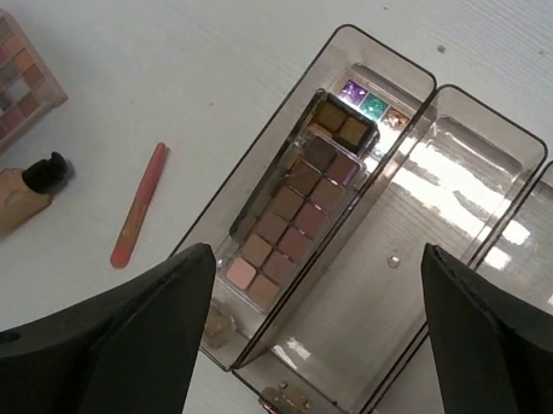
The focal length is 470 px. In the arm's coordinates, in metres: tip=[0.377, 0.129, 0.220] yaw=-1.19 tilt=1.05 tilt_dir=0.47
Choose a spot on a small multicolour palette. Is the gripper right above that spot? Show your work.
Small multicolour palette: at (5, 88)
Going straight down, the gripper lands at: (370, 268)
Error right in the picture ≈ -0.319 m
Error up in the picture ≈ 0.153 m
Picture right, in the arm's axes = (cos(yaw), sin(yaw)) = (cos(-1.19), sin(-1.19)) = (0.372, -0.928)
Picture up, in the arm's axes = (-sin(yaw), cos(yaw)) = (0.928, 0.372)
Move = error right × picture right + error up × picture up = -0.319 × (0.372, -0.928) + 0.153 × (0.928, 0.372) = (0.023, 0.353) m
Goal = tip + move = (0.377, 0.129) + (0.023, 0.353) = (0.400, 0.482) m
Length of the move = √(0.023² + 0.353²) = 0.354 m
Lined up (within 0.02 m)? 0.354 ≥ 0.02, so no
